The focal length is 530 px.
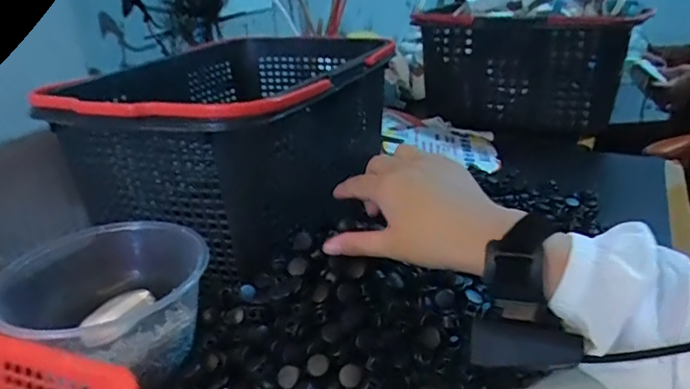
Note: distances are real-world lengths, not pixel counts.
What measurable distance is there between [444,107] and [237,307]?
2.196ft

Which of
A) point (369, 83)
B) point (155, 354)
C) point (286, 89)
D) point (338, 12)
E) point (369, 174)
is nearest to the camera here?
point (155, 354)

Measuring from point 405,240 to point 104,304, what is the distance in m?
0.242

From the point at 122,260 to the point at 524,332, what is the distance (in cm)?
30.8

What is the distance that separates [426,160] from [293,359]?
0.563ft

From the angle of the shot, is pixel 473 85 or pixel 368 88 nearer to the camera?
pixel 368 88

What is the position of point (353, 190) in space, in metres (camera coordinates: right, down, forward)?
(0.007, -0.003, 0.423)

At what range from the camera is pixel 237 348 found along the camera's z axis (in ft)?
1.229

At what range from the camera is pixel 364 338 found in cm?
37.5

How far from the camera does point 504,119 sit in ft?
2.856

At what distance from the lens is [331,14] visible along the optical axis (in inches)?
42.17

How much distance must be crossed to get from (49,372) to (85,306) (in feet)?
0.310

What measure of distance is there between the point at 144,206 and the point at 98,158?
2.12 inches

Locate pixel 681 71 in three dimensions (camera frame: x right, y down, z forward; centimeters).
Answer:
(74.4, -27.3, 116.7)

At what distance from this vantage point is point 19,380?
32.3 centimetres

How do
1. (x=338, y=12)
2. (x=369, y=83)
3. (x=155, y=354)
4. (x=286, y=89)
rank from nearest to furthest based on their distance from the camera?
(x=155, y=354) → (x=369, y=83) → (x=286, y=89) → (x=338, y=12)

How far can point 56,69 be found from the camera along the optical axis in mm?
571

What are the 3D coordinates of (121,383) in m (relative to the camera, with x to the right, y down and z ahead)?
(-0.124, 0.105, 0.293)

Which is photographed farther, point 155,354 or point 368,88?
point 368,88

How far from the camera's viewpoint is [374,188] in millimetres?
402

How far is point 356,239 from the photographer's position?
40.2cm

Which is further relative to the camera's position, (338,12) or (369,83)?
(338,12)

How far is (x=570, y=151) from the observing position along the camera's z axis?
80.7 cm
